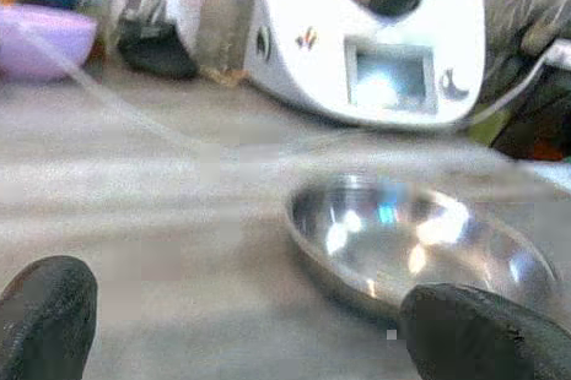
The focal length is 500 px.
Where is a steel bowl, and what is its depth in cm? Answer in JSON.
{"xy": [373, 239], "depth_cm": 32.3}
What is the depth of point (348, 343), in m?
0.247
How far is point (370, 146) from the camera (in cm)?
55.6
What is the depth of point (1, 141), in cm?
40.0
